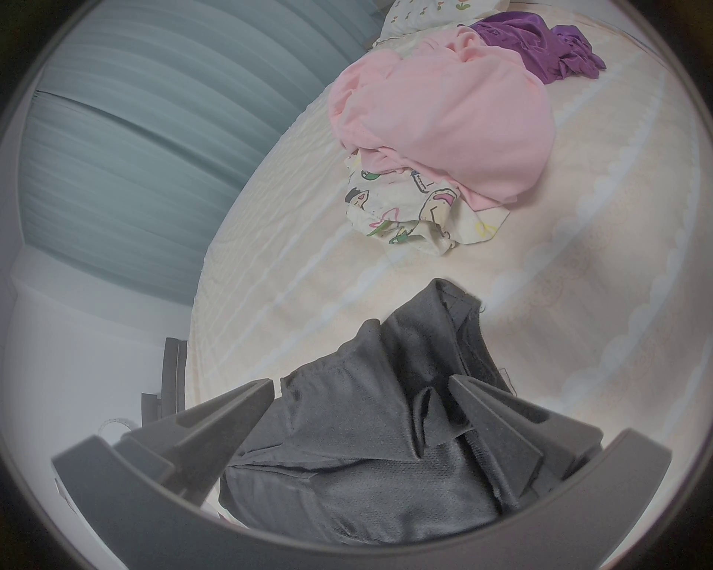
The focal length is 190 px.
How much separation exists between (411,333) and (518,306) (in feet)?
0.237

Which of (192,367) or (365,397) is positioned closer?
(365,397)

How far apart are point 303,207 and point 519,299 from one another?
0.320 meters

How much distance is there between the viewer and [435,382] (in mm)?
104

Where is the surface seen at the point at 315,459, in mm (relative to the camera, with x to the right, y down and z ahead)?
(-38, 165, 143)

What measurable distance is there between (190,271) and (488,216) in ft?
7.566

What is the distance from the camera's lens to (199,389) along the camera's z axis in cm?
49.0

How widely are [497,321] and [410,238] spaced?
0.092m

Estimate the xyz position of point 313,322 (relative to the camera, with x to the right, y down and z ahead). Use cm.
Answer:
(-4.7, 4.1, 21.0)

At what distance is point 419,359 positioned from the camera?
116mm

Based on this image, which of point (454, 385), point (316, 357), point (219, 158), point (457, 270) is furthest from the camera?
point (219, 158)

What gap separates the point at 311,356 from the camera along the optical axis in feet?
0.650

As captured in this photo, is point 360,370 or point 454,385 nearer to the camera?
point 454,385

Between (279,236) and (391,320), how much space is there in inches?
11.29

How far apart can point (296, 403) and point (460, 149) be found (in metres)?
0.240

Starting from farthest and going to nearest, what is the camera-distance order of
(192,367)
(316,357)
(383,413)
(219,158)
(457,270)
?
(219,158) → (192,367) → (316,357) → (457,270) → (383,413)

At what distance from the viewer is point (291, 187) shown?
15.21 inches

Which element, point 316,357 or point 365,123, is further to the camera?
point 316,357

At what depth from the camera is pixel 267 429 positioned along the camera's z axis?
19.7 cm

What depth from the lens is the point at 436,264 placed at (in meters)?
0.140

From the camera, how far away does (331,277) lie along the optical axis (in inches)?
8.38

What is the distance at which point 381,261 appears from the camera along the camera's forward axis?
175mm

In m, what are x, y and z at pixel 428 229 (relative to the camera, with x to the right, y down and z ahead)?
(0.049, -0.038, 0.122)
